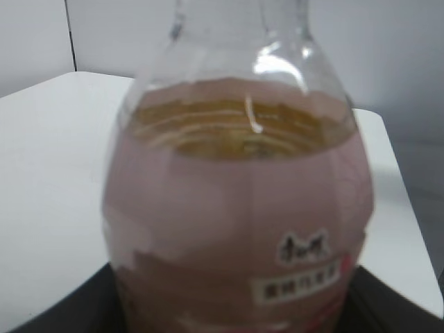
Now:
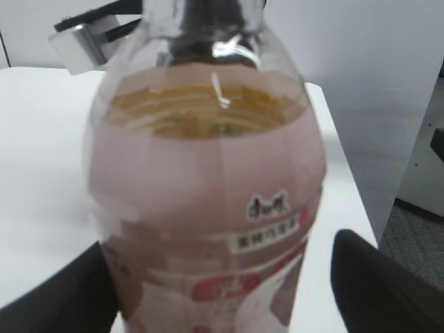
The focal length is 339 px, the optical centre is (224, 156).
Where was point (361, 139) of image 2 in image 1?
[421, 177]
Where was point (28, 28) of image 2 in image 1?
[96, 36]
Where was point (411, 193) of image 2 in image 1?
out of view
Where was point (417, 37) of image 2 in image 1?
out of view
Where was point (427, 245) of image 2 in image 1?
out of view
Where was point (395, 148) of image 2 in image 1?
out of view
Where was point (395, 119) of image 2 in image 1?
out of view
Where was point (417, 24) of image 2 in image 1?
out of view
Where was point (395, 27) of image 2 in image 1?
out of view
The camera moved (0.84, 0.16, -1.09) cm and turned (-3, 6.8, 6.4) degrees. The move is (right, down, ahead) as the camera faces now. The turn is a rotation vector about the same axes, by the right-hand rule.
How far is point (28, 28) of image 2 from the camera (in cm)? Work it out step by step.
Same point in image 1: (96, 36)
Lens distortion: small
With the camera's turn undone = (96, 36) rotated by (3, -6.8, -6.4) degrees = (30, 27)
Disparity in x = 30 - 28 = 2 px, too small to triangulate
Depth by eye: about 53.4 cm
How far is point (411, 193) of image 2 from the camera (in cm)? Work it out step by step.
Same point in image 1: out of view, so can't triangulate
Depth by eye: about 97.0 cm
